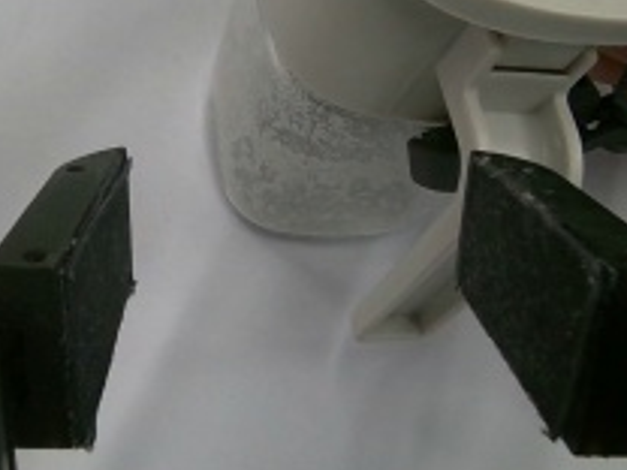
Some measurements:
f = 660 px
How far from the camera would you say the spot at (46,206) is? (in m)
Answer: 0.085 m.
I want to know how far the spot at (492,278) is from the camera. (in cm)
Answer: 10.0 cm.
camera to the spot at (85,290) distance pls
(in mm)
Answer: 80 mm.
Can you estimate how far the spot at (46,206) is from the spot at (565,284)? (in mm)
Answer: 66 mm.
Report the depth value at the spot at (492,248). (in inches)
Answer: 3.9 in.
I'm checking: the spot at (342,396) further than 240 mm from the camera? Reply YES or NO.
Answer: NO.
